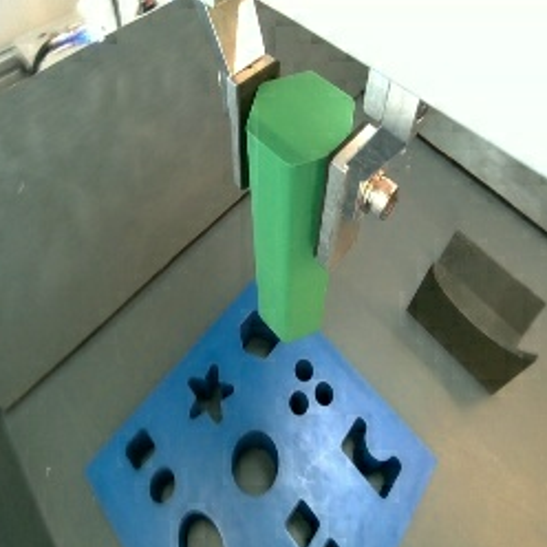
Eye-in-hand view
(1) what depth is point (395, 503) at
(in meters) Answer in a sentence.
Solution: From the viewpoint of this photo, point (395, 503) is 0.304 meters away.
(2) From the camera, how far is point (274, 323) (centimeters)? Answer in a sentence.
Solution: From the lens, point (274, 323) is about 19.3 centimeters away.
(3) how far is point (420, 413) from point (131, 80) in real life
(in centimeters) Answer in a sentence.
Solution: Point (131, 80) and point (420, 413) sit about 39.4 centimeters from each other.
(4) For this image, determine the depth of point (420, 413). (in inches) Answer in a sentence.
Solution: Seen from the camera, point (420, 413) lies at a depth of 15.3 inches.
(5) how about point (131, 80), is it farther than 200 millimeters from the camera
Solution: Yes
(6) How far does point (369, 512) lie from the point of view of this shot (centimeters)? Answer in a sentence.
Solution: The range from the camera to point (369, 512) is 30.0 centimeters.
